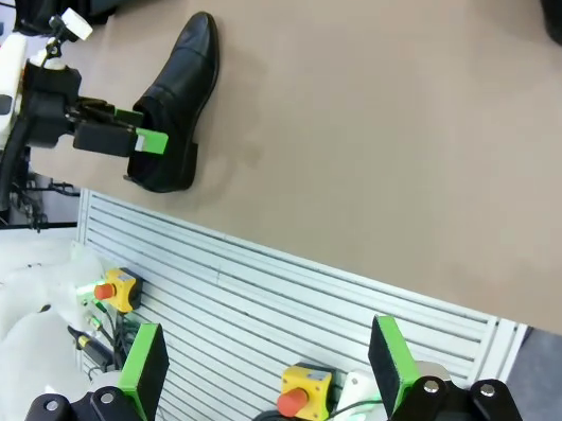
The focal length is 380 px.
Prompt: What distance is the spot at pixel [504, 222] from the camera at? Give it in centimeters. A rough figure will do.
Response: 35 cm

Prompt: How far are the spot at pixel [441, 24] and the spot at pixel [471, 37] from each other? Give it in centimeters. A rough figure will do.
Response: 4 cm

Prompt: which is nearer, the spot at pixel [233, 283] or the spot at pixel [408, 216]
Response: the spot at pixel [408, 216]

